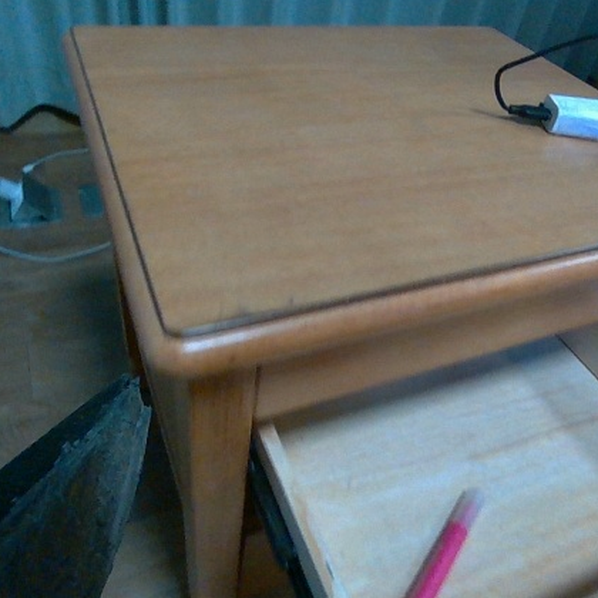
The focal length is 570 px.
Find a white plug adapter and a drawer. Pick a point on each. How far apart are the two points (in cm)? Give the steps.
White plug adapter: pixel (578, 116), depth ≈ 47.6 cm
Drawer: pixel (369, 470), depth ≈ 44.5 cm
Difference in the image plane ≈ 34.0 cm
Depth difference = 47.6 − 44.5 = 3.1 cm
Distance = √(difference in the image plane² + depth difference²) = √(34.0² + 3.1²) = 34.1 cm
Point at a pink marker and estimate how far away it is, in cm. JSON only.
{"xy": [417, 595], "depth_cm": 36.8}
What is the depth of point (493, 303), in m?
0.326
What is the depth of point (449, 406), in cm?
50.1
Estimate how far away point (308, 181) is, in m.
0.379
